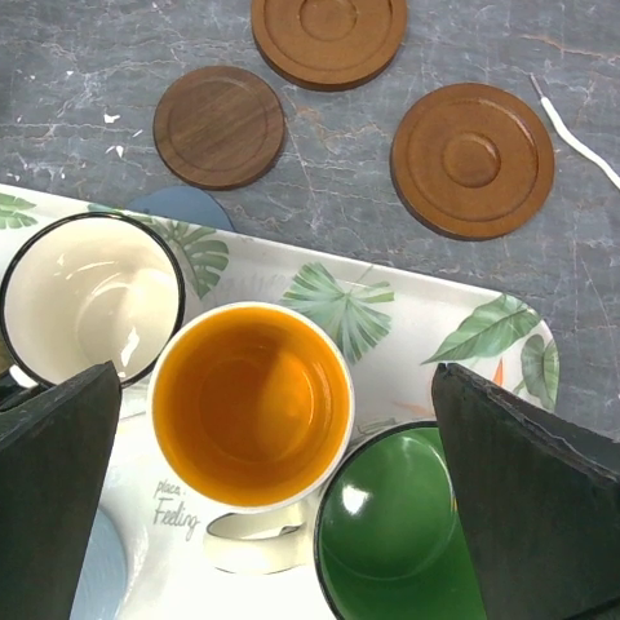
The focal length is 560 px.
Lateral offset, tool tip to the orange-inside white mug seen at (252, 426)? 1.5 centimetres to the left
Robot self-check: advance 4 centimetres in gripper direction; still short of the orange-inside white mug seen at (252, 426)? yes
